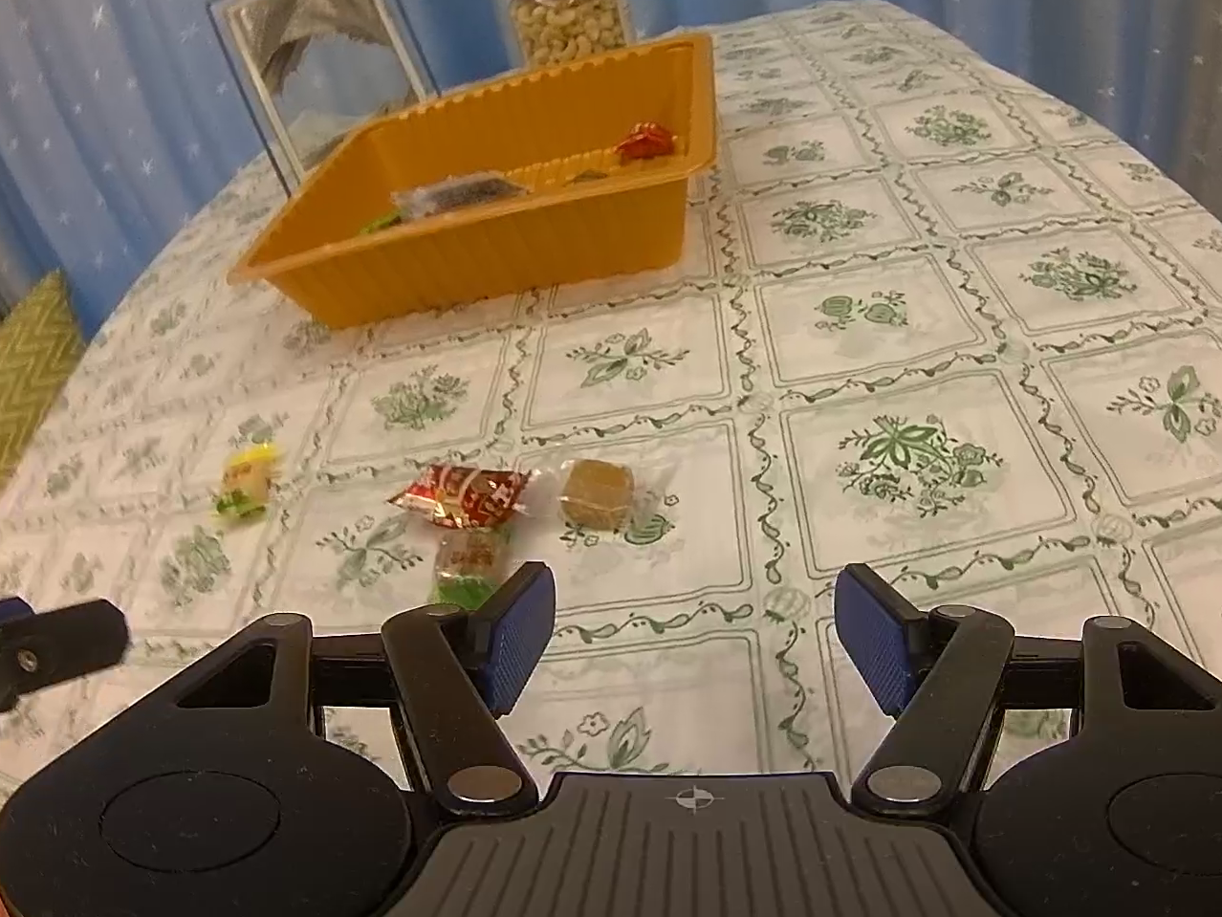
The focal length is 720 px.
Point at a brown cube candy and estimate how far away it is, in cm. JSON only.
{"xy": [598, 492], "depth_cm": 23.0}
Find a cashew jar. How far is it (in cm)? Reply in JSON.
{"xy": [569, 8], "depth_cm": 49.8}
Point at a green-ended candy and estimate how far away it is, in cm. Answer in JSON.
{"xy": [468, 567], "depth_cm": 21.3}
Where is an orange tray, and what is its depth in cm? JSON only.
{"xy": [494, 252], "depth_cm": 33.1}
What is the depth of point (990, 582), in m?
0.186
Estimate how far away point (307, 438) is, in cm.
30.6
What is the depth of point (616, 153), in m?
0.462
